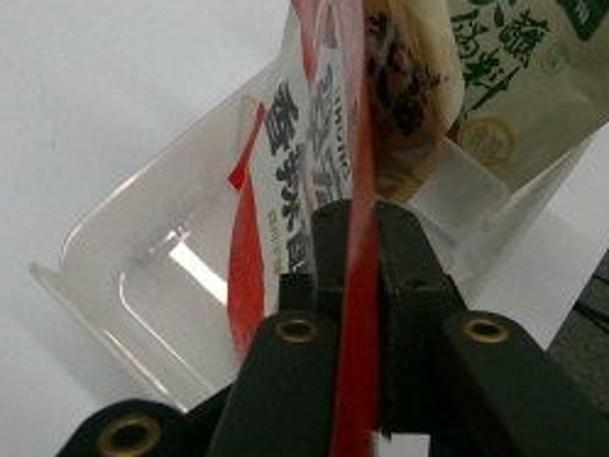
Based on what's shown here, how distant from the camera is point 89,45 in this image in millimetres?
327

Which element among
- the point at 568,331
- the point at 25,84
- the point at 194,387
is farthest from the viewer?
the point at 568,331

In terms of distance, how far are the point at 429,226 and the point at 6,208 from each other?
229 millimetres

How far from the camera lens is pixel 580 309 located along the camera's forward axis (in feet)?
3.224

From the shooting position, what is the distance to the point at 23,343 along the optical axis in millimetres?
254

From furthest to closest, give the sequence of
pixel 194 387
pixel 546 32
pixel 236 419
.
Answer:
pixel 194 387
pixel 546 32
pixel 236 419

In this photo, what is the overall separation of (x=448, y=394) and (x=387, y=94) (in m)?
0.146

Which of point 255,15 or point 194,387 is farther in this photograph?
point 255,15

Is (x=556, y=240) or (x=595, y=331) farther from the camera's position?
(x=595, y=331)

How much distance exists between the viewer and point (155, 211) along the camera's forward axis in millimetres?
275

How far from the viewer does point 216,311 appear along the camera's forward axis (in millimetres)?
271

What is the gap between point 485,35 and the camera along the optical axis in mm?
241

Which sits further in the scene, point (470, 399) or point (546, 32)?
point (546, 32)

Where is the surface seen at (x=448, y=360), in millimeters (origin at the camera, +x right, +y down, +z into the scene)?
(18, 17, 68)

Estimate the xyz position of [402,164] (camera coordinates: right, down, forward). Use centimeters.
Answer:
(3.9, -2.5, 21.1)

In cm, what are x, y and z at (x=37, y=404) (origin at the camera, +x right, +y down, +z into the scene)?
(-12.1, 8.0, 24.5)

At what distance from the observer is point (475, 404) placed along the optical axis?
0.060m

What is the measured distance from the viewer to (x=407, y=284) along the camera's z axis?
80mm

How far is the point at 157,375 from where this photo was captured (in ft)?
0.835

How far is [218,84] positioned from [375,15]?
170 millimetres

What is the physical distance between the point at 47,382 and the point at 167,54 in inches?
7.91

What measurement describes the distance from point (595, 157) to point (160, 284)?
279 millimetres

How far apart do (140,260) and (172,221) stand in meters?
0.026
